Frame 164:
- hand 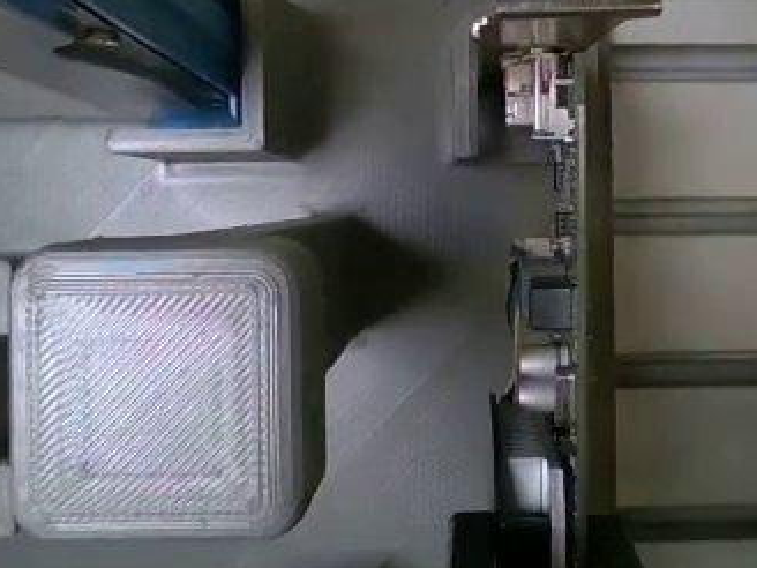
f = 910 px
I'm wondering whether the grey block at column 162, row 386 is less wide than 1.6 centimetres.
No

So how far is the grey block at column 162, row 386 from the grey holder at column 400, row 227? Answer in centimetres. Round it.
14

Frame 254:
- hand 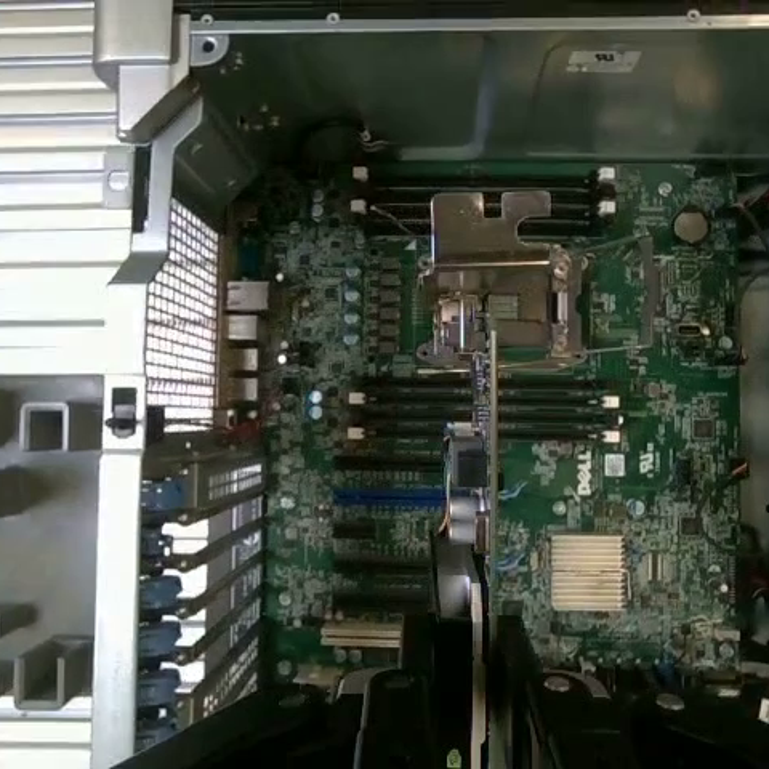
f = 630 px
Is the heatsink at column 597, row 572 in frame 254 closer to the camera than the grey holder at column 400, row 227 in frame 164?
No

